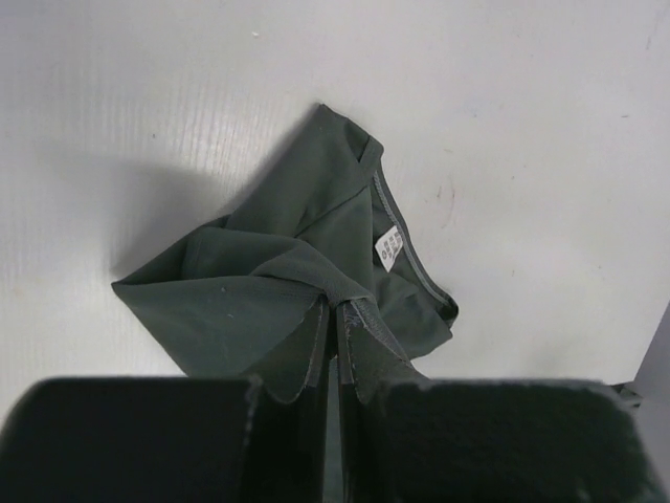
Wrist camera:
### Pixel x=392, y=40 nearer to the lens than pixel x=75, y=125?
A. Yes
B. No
B.

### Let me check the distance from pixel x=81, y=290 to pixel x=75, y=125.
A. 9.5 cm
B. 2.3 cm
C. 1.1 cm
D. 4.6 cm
A.

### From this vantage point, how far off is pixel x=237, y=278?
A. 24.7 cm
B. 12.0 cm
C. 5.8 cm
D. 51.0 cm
A.

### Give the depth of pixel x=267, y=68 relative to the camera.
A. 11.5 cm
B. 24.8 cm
B.

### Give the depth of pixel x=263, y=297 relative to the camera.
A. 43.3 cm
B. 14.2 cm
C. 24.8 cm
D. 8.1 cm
C.

